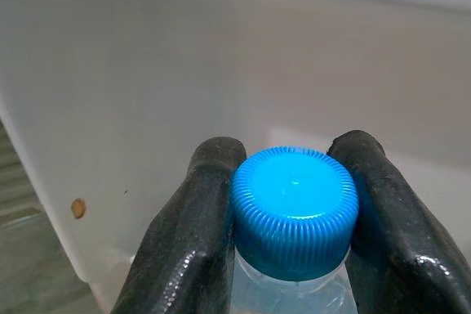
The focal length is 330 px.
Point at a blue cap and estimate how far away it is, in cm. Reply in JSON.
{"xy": [295, 195], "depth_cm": 7.1}
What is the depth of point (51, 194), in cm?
19.4
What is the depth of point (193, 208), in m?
0.063
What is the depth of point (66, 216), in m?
0.207
